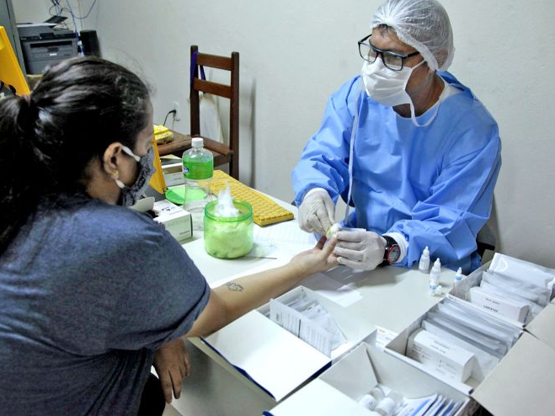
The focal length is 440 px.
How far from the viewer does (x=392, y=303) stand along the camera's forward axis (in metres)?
1.08

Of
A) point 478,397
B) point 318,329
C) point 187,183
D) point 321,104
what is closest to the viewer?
point 478,397

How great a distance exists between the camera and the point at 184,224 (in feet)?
4.26

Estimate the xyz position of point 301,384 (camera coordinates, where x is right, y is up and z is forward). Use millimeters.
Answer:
(43, -310, 780)

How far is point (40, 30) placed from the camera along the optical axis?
284 cm

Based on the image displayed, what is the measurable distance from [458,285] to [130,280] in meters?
0.72

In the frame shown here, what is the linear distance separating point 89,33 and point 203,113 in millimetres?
1444

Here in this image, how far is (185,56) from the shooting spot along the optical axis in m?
2.86

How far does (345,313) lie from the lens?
3.05 feet

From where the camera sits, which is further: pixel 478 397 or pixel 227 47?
pixel 227 47

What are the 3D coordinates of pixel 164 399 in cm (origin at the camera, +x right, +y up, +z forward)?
(-26, -45, 102)

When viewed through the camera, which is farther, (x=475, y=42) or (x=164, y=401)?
(x=475, y=42)

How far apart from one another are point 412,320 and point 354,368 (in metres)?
0.26

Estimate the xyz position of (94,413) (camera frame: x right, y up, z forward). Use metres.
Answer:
(-0.33, -0.38, 0.80)

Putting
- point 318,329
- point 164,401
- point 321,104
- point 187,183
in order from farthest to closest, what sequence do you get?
point 321,104
point 187,183
point 164,401
point 318,329

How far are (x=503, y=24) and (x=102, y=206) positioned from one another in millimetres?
1500

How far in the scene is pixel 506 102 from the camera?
1.62 metres

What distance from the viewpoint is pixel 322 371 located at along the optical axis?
80cm

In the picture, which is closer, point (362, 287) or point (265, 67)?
point (362, 287)

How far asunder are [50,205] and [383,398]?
677 millimetres

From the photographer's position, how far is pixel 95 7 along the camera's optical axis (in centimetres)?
341

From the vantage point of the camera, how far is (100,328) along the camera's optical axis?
2.29 feet

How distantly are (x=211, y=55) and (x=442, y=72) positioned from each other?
151 centimetres
